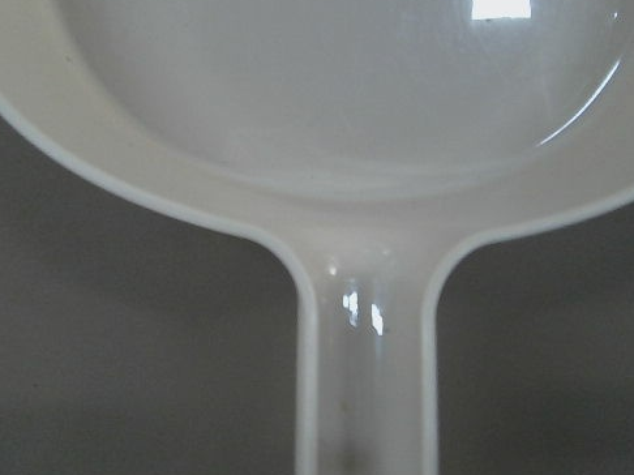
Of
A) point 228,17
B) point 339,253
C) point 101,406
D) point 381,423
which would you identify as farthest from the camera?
point 101,406

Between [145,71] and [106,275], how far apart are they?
0.233ft

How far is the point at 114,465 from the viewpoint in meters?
0.222

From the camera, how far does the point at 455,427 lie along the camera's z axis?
0.755ft

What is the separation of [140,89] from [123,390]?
0.348 ft

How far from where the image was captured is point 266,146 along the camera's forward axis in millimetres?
204

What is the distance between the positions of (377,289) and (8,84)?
0.113m

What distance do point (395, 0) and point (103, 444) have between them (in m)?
0.186

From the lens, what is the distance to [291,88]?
0.662ft

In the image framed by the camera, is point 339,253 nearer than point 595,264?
Yes

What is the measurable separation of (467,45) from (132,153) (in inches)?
4.50

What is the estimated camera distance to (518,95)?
0.688 ft

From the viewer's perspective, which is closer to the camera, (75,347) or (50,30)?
(50,30)

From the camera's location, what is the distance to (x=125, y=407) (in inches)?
8.62

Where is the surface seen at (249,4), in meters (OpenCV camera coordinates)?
(-0.021, -0.074, 0.196)

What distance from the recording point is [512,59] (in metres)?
0.207

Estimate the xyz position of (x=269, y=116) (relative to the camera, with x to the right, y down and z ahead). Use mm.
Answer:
(-16, -40, 203)

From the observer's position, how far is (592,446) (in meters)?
0.238

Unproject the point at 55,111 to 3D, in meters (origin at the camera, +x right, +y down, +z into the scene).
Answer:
(-0.072, -0.035, 0.168)

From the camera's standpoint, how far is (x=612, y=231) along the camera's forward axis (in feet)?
0.730

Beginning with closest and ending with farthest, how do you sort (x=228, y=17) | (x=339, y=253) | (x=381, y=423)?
(x=381, y=423)
(x=339, y=253)
(x=228, y=17)

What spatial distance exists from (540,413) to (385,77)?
0.140m
